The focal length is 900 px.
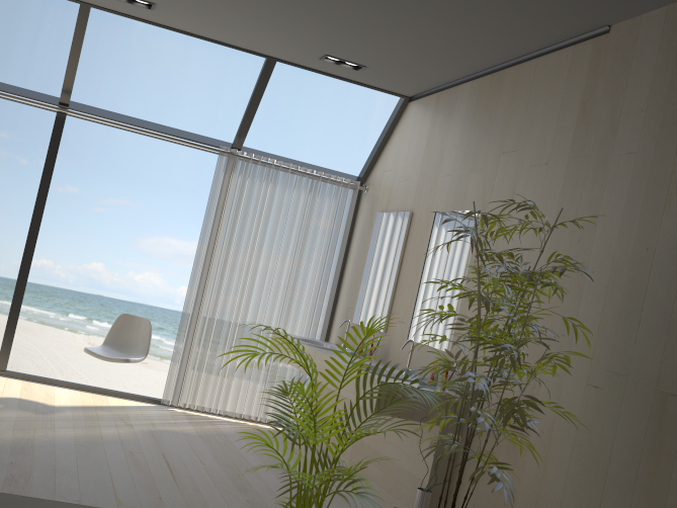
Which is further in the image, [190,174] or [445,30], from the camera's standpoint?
[190,174]

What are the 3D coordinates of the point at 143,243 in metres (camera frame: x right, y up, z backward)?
(-3.74, 0.20, -16.95)

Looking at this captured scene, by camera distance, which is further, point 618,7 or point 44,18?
point 44,18

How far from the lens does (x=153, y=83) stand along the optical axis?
1697 cm

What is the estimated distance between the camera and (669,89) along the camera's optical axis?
12.9 feet

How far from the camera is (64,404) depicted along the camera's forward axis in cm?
613

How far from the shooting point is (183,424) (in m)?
6.44

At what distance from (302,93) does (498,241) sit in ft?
42.1

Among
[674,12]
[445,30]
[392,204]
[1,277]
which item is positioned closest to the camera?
[674,12]

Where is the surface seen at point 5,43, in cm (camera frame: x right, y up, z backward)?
(-608, 386, -1600)

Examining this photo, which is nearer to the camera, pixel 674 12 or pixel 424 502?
pixel 674 12

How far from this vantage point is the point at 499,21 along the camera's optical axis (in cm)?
476

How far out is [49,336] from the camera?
16.5 meters

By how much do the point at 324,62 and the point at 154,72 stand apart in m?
11.3

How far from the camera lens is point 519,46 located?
5.09 meters

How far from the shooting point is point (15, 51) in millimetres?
16092

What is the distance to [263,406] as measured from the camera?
721 cm

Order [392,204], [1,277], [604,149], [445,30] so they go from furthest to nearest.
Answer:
[1,277], [392,204], [445,30], [604,149]

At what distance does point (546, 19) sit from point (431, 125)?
1851 millimetres

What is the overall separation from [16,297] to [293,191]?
2.31 m

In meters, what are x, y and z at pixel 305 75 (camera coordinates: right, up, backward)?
(-0.66, 3.48, -17.44)

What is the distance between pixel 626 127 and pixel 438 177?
6.53ft

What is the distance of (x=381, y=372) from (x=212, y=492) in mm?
1595
